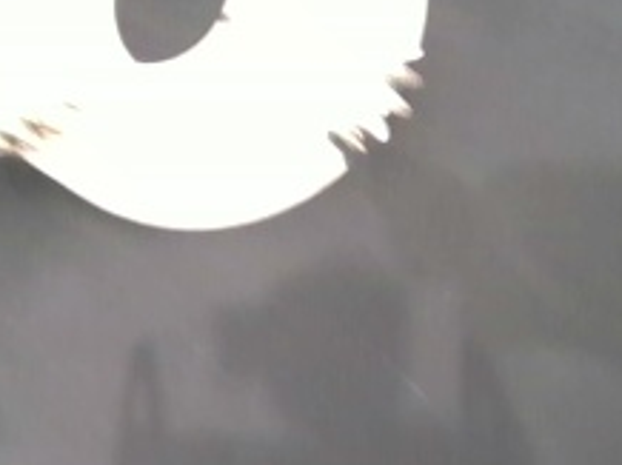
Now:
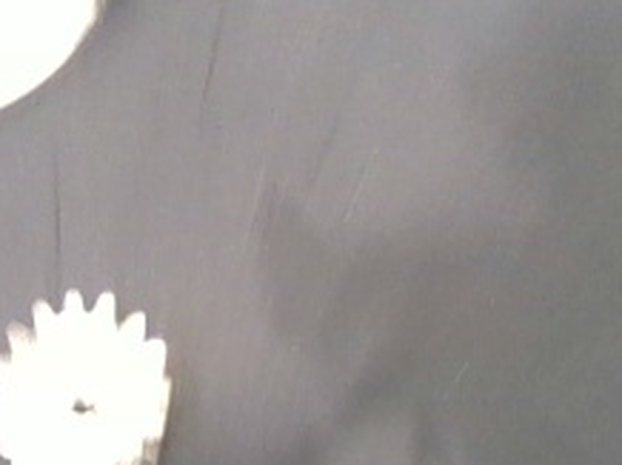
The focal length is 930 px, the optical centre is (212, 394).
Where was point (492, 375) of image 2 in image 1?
out of view
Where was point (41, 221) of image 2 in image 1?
[224, 426]
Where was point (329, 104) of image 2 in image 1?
[533, 383]
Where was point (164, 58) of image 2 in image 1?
[380, 298]
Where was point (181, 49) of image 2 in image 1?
[399, 294]
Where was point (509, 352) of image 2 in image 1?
out of view
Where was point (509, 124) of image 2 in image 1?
out of view
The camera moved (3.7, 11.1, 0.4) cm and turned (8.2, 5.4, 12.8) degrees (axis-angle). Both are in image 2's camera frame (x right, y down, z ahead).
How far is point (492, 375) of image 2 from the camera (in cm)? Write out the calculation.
Match in image 1: out of view, so can't triangulate
Depth ≈ 28.9 cm
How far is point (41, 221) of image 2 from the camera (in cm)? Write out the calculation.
Match in image 1: (224, 426)
Lens distortion: small
Corrected for the turn = (224, 426) rotated by (-8.2, -5.4, -12.8) degrees = (158, 566)
Parallax in y = 566 − 221 = 345 px
Pixels from centre = 566 − 394 = 172 px
Depth = (focal length × move down − pixels from centre × move ahead) / parallax = (930 × 11.1 − 172 × 0.4) / 345 = (10323 − 68.8) / 345 = 10254.2 / 345 = 29.7 cm
